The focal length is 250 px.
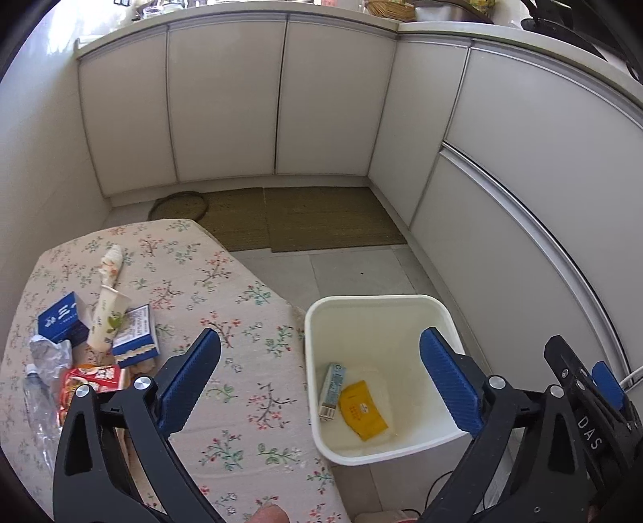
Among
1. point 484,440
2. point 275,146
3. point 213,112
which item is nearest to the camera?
point 484,440

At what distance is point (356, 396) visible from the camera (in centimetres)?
47.5

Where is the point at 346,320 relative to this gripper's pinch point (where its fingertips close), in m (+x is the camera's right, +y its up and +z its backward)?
(0.038, -0.052, -0.239)

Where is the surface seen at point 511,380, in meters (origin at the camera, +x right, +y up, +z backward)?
(0.425, -0.263, -0.386)

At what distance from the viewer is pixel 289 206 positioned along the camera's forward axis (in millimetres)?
942

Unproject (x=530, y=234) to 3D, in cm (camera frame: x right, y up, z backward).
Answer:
(40.5, 5.5, -35.1)

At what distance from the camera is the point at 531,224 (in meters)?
0.35

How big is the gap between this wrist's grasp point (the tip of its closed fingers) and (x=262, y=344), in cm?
18.2

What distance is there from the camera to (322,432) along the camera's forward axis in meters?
0.41

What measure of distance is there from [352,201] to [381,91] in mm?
482

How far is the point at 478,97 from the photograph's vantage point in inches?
15.65

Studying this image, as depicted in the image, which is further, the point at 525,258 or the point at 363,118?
the point at 363,118

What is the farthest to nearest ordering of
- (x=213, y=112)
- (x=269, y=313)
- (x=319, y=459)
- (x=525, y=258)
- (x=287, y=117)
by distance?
(x=287, y=117) → (x=213, y=112) → (x=525, y=258) → (x=269, y=313) → (x=319, y=459)

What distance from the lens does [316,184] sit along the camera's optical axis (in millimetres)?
1046

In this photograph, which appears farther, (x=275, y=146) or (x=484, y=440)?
(x=275, y=146)

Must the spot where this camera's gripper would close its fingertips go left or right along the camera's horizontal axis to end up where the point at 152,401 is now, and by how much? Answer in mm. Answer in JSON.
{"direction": "left", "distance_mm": 54}

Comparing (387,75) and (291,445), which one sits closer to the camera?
(291,445)

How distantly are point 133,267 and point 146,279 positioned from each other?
0.135 ft

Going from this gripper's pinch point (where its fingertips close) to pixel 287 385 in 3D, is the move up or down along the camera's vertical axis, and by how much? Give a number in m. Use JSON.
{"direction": "down", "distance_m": 0.103}

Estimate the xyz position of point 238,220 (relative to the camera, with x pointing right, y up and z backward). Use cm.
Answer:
(-29.9, 15.4, -85.2)

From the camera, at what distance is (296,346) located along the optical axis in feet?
0.98

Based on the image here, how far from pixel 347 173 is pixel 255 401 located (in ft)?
3.16

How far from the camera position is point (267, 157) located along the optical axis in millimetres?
880

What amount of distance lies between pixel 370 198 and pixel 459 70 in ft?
2.27

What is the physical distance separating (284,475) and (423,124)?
845 millimetres

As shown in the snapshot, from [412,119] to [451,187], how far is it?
28.4 centimetres

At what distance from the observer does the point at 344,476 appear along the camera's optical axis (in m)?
0.36
